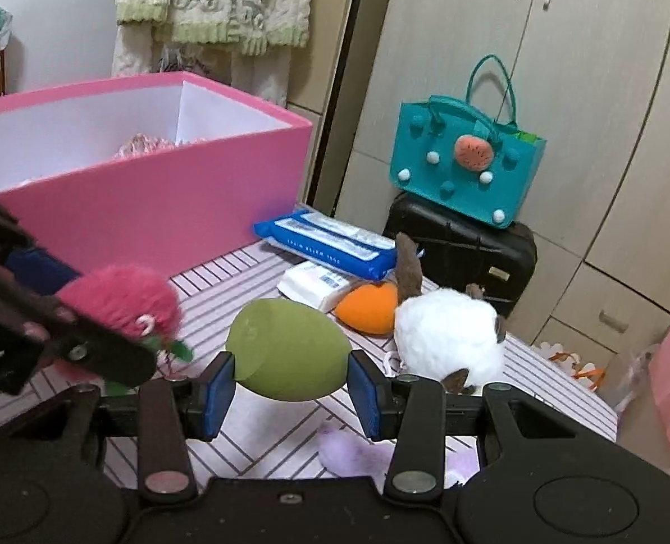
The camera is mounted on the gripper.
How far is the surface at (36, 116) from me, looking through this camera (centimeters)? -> 29.8 cm
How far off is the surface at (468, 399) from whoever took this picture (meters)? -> 0.100 m
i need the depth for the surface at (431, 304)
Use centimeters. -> 26.1 cm
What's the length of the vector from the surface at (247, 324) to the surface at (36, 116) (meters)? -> 0.330 m
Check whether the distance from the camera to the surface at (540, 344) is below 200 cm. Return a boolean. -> true
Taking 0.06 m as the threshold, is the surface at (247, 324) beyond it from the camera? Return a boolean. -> true
